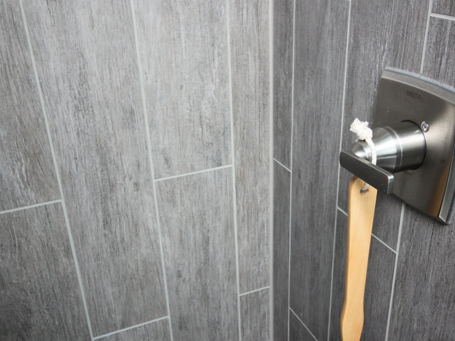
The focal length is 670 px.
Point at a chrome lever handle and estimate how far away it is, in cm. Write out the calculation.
Location: (368, 171)
Endpoints: (340, 154), (392, 187)
Apparent size = sqrt((392 - 340)**2 + (187 - 154)**2) = 62 px
True size ~ 6.6 cm
Distance from the camera = focal length * true size / apparent size = 670 * 6.6 / 62 = 71.3 cm
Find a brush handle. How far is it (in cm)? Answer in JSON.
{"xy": [357, 266], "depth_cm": 83.6}
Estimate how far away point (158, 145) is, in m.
1.07
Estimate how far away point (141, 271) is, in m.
1.16
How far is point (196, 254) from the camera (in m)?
1.20
